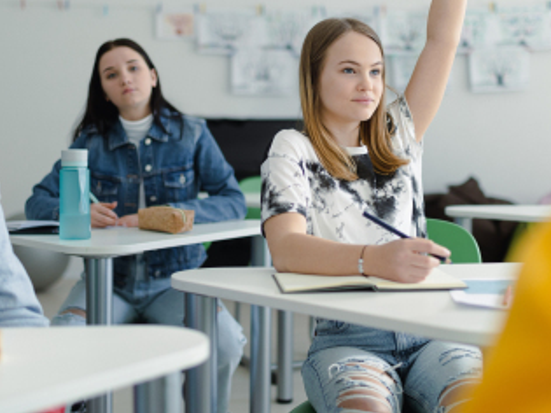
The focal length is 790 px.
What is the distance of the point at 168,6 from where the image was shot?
189 inches

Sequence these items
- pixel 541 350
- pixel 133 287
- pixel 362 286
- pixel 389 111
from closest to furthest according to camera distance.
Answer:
pixel 541 350 < pixel 362 286 < pixel 389 111 < pixel 133 287

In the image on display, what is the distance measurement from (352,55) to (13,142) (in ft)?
12.1

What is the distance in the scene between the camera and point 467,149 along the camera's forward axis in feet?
16.2

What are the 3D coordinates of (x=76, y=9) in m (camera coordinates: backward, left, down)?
(-4.79, 1.22, -1.21)

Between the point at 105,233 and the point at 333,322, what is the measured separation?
2.41 ft

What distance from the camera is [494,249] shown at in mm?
4062

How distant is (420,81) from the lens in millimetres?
1724

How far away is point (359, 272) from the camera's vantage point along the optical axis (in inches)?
51.0

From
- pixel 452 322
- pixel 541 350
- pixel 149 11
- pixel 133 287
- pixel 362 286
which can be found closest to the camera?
pixel 541 350

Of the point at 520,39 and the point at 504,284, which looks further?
the point at 520,39

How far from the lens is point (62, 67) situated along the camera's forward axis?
4.83m

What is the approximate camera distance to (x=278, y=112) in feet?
16.0

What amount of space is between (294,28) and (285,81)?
330 millimetres

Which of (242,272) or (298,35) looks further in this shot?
(298,35)

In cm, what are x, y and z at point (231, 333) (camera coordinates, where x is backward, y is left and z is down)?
(-210, 11, 33)

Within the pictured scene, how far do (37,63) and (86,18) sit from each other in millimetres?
408

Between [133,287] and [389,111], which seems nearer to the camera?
[389,111]

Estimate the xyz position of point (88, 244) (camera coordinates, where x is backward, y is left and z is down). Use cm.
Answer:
(-169, 40, 8)

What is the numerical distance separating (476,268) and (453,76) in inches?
142

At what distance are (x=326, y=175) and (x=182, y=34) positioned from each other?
3440 mm

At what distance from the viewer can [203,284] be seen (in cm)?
128

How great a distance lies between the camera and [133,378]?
2.48 ft
